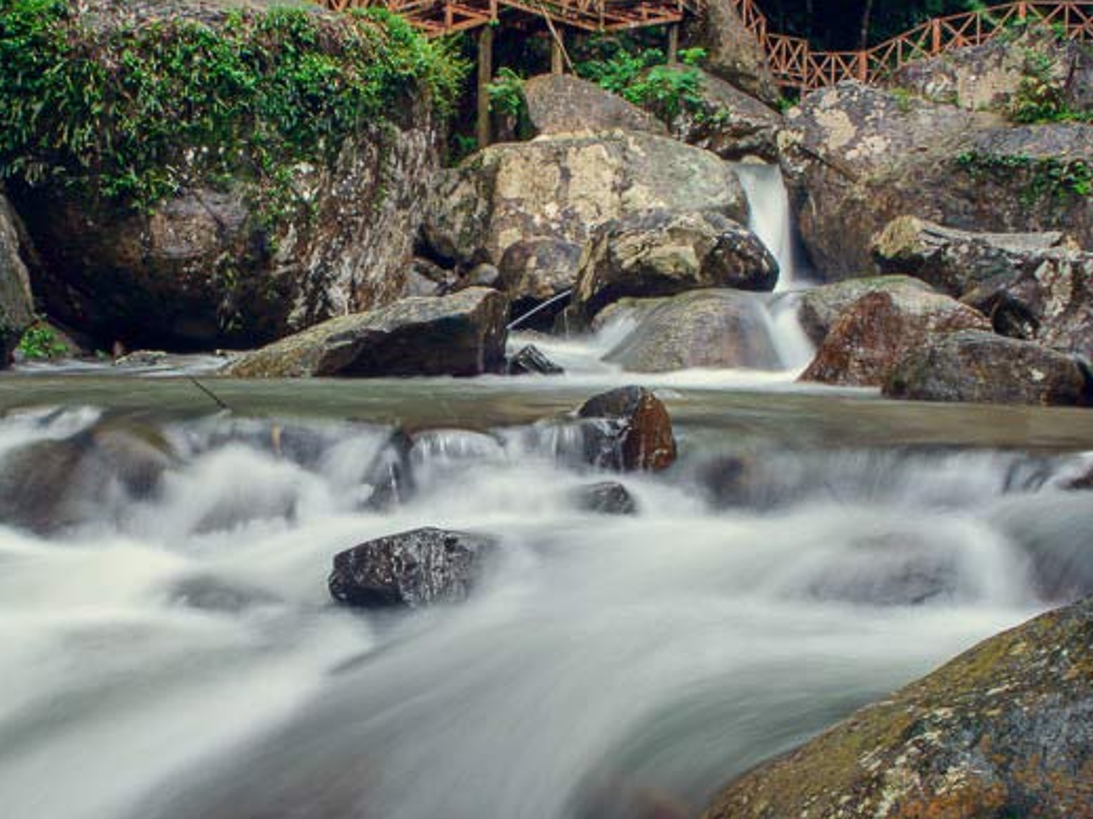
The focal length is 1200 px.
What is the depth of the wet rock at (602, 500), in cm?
465.2
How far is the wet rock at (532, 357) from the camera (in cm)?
868.8
